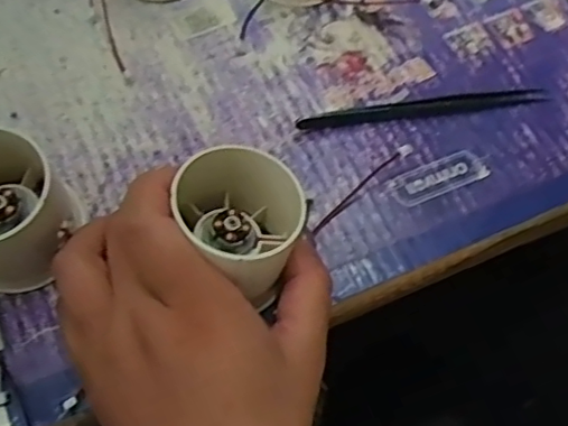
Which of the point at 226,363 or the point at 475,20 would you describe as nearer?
the point at 226,363

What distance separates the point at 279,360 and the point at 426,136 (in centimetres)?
14.1

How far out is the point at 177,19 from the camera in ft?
1.131

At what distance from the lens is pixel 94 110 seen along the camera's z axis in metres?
0.318

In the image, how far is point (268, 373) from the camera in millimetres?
238

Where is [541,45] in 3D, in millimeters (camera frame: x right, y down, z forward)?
(134, -87, 352)

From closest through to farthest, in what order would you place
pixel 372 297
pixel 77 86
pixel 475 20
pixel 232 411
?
pixel 232 411
pixel 372 297
pixel 77 86
pixel 475 20

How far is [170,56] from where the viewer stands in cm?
33.4

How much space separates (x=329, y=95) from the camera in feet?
1.078

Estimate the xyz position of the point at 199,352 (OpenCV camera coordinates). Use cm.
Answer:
(-2.9, 4.8, 22.5)

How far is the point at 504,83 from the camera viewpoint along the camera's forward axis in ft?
1.120

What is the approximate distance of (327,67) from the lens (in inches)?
13.23

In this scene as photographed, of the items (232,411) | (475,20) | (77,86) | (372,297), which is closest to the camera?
(232,411)

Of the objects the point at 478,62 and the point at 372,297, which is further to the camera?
the point at 478,62

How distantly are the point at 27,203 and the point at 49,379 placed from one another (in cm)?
7.2

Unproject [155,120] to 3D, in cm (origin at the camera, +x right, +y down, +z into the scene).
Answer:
(-6.3, -4.5, 32.0)

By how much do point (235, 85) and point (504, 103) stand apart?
135 millimetres

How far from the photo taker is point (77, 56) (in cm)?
32.9

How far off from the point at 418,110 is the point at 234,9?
0.361 feet

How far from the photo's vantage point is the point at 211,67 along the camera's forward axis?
33.5 centimetres

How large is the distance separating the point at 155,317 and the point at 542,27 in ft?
0.853

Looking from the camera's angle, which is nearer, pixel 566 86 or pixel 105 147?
pixel 105 147

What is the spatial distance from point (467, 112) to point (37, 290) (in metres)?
0.219
